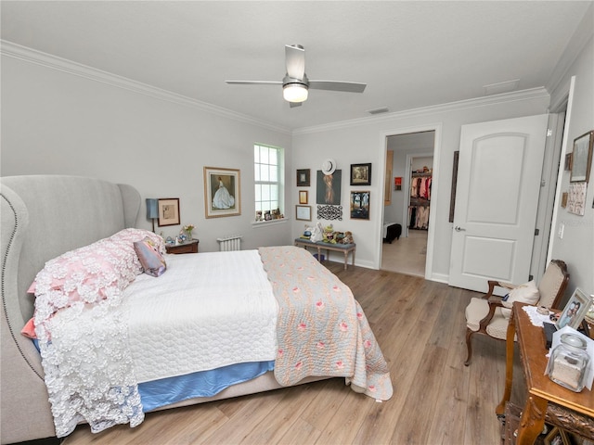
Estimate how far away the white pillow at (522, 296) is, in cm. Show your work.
Edges: (501, 309), (539, 290)
Physical size ≈ 31.6 cm
Size in pixels = √((539 - 501)² + (309 - 290)²) = 42 px
Focal length ≈ 250 px
Distance from the camera = focal length × physical size / size in pixels = 250 × 31.6 / 42 = 188.1 cm
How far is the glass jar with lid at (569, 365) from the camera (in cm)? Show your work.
Edges: (571, 332), (571, 391)
Physical size ≈ 20.4 cm
Size in pixels = 391 - 332 = 59 px
Distance from the camera = focal length × physical size / size in pixels = 250 × 20.4 / 59 = 86.4 cm
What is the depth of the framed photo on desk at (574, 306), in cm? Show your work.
Edges: (581, 290), (558, 329)
Physical size ≈ 20.1 cm
Size in pixels = √((581 - 558)² + (329 - 290)²) = 45 px
Distance from the camera = focal length × physical size / size in pixels = 250 × 20.1 / 45 = 111.7 cm
